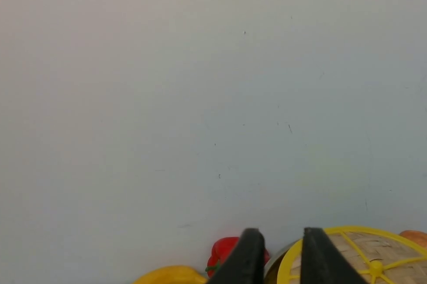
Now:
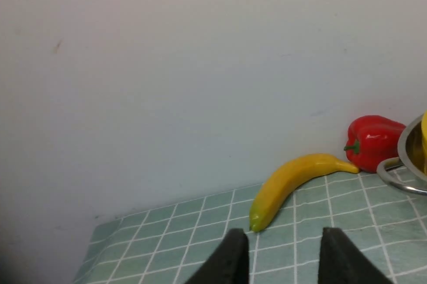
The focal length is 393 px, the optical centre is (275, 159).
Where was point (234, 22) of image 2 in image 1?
[110, 134]
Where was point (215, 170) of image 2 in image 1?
[60, 270]
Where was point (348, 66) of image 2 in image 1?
[221, 190]
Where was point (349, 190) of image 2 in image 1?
out of view
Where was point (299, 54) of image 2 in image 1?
[174, 173]
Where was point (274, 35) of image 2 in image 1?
[152, 152]
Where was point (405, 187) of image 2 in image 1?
out of view
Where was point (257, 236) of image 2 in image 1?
out of view
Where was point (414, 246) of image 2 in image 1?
out of view
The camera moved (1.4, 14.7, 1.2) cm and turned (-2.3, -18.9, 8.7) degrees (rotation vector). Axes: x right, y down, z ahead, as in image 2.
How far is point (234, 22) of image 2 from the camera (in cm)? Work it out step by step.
Match in image 1: (110, 134)
Lens distortion: small
Corrected for the turn = (110, 134) rotated by (2.3, 18.9, -8.7) degrees = (245, 135)
Shift in y = 135 − 22 = 113 px
Pixels from centre = 135 − 159 = -24 px
Depth = (focal length × move down − pixels from centre × move ahead) / shift = (393 × 14.7 − (-24) × 1.2) / 113 = (5777.1 − (-28.8)) / 113 = 5805.9 / 113 = 51.4 cm
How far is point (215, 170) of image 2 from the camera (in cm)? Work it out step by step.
Match in image 1: (60, 270)
Lens distortion: small
Corrected for the turn = (60, 270) rotated by (2.3, 18.9, -8.7) degrees = (223, 261)
Shift in y = 261 − 170 = 91 px
Pixels from centre = 261 − 159 = 102 px
Depth = (focal length × move down − pixels from centre × move ahead) / shift = (393 × 14.7 − 102 × 1.2) / 91 = (5777.1 − 122.4) / 91 = 5654.7 / 91 = 62.1 cm
